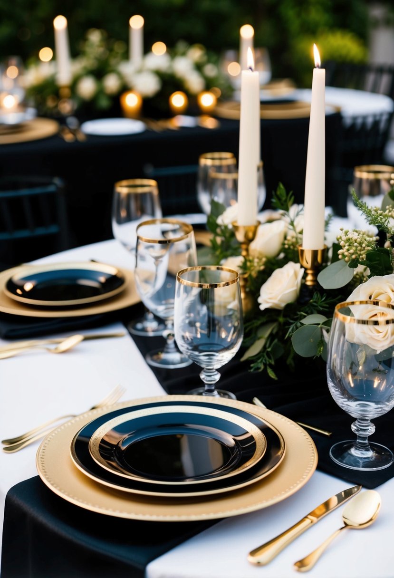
* **3D distance between the gold knife located at (299,528) and the black dinner plate located at (174,487):** 13.8 centimeters
* **depth of the black dinner plate located at (174,487):** 115.3 centimeters
* **the black dinner plate located at (174,487) length:** 23.3 centimeters
